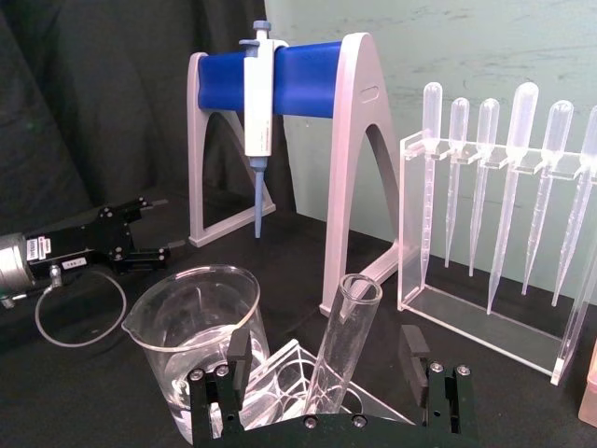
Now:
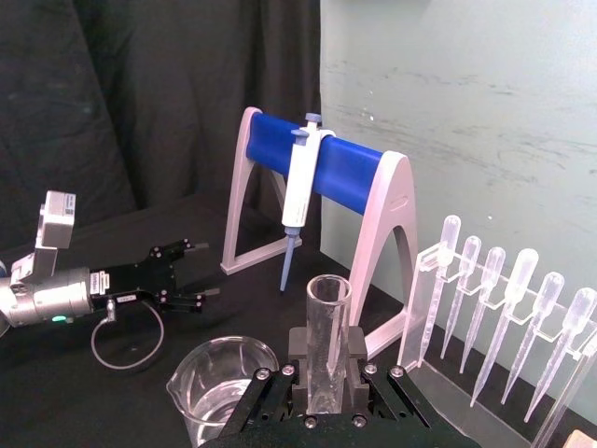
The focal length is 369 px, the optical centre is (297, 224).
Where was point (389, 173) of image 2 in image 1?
[353, 54]
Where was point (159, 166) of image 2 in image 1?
[111, 158]
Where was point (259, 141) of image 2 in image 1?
[210, 84]
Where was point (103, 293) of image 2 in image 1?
[43, 258]
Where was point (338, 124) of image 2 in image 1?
hidden
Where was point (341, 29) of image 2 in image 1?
out of view
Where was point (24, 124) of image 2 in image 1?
out of view
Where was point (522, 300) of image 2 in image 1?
[527, 155]
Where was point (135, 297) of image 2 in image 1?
[85, 260]
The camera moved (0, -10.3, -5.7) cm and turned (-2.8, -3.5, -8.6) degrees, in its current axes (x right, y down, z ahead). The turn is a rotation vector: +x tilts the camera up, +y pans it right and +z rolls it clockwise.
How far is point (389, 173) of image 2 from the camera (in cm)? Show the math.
In image 1: (353, 54)
Lens distortion: small
Without the rotation = (353, 54) rotated by (2.8, 3.5, 8.6) degrees = (405, 42)
Disparity in y = 42 - 173 = -131 px
Pixels from centre = 42 - 224 = -182 px
Depth = (focal length * move down - pixels from centre * move ahead) / disparity = (369 * (-10.3) - (-182) * (-5.7)) / (-131) = (-3800.7 - 1037.4) / (-131) = -4838.1 / (-131) = 36.9 cm
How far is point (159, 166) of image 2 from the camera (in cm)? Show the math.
In image 1: (111, 158)
Lens distortion: small
Without the rotation = (111, 158) rotated by (2.8, 3.5, 8.6) degrees = (149, 116)
Disparity in y = 116 - 166 = -50 px
Pixels from centre = 116 - 224 = -108 px
Depth = (focal length * move down - pixels from centre * move ahead) / disparity = (369 * (-10.3) - (-108) * (-5.7)) / (-50) = (-3800.7 - 615.6) / (-50) = -4416.3 / (-50) = 88.3 cm
